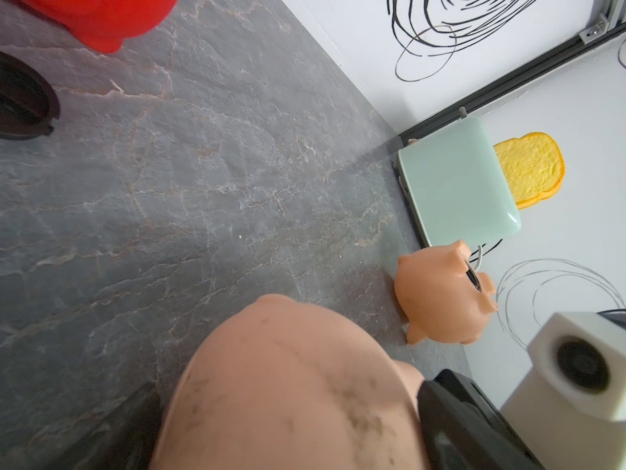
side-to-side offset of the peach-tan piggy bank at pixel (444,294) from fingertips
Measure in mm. Right: 184mm
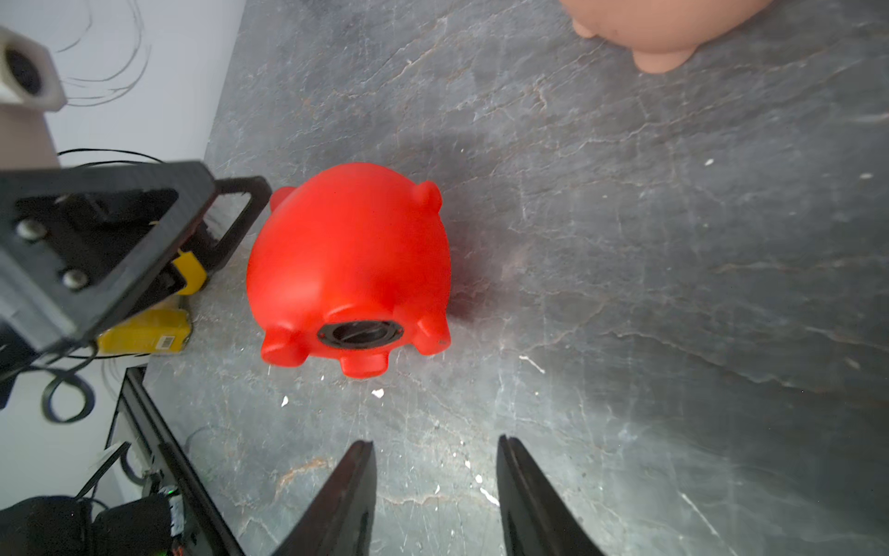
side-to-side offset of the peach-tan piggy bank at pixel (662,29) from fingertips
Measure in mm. Right: 85mm
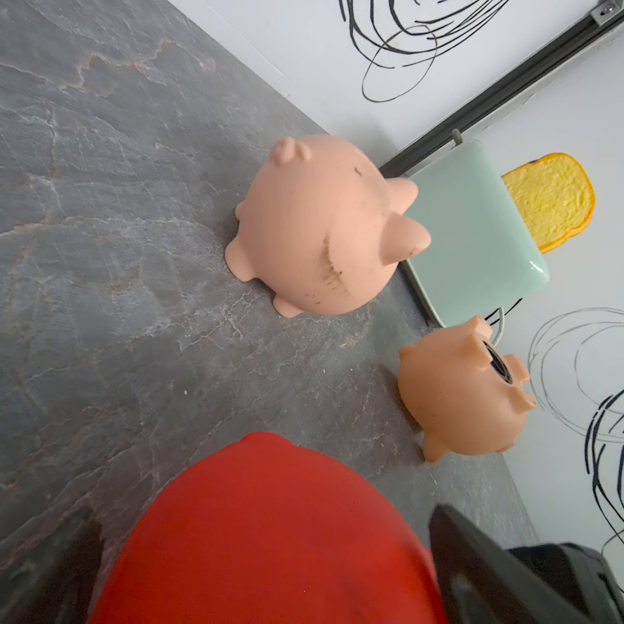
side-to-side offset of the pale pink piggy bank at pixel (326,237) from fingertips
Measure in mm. Right: 37mm
